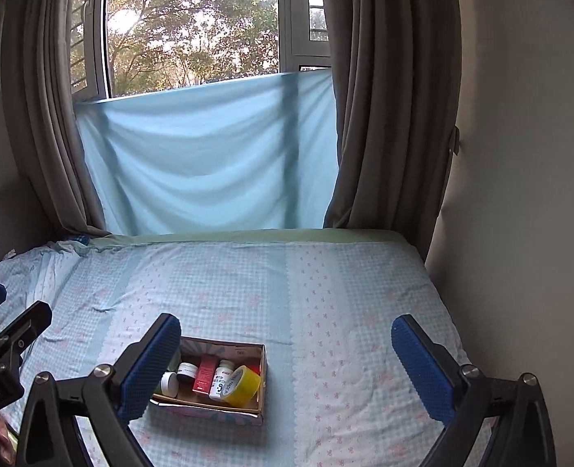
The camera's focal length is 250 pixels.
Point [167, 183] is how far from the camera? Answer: Maybe 112.1 centimeters.
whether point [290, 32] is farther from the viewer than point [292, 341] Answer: yes
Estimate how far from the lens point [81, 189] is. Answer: About 94.3 centimeters.
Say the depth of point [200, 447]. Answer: It's about 38.3 centimeters away.
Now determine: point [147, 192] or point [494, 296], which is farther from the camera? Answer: That's point [147, 192].
